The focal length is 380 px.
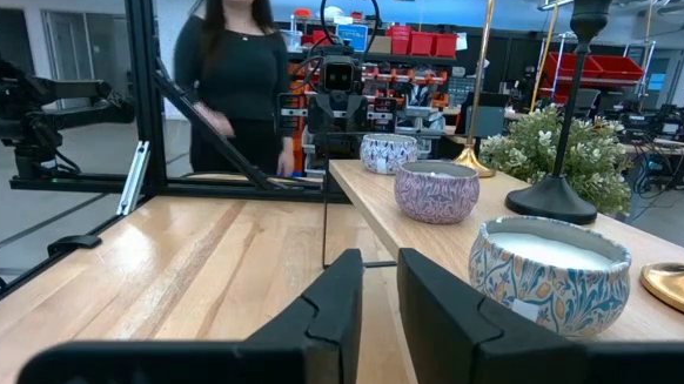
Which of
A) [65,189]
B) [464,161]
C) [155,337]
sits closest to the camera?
[155,337]

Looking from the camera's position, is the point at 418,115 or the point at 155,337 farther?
the point at 418,115

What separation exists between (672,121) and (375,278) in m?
3.11

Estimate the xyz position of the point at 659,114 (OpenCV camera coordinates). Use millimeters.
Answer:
(2180, -531, 2605)

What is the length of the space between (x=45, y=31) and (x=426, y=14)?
13.169 feet

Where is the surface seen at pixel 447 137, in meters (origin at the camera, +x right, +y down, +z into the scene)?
(0.613, -0.314, 2.227)

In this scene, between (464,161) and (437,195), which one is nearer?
(437,195)

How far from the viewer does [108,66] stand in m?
4.24

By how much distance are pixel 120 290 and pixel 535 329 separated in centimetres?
47.3

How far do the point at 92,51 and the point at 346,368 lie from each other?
5203mm

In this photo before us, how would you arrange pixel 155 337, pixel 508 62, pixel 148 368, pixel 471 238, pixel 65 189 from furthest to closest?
pixel 508 62, pixel 65 189, pixel 155 337, pixel 471 238, pixel 148 368

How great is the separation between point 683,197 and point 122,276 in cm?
472.1

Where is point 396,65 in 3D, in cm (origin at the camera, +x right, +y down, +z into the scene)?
(35.1, -81.3, 245.3)

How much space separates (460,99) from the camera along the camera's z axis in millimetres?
2471

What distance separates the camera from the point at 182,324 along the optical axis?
37.8 cm

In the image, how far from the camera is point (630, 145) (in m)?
2.31

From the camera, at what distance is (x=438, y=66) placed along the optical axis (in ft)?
8.11

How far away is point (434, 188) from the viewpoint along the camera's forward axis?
0.27 m

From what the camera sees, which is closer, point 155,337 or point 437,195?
point 437,195

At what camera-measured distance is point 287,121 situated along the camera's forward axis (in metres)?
0.59

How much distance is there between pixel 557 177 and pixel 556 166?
1.3 centimetres

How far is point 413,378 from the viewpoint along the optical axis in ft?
1.07

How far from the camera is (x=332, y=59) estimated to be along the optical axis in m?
0.57
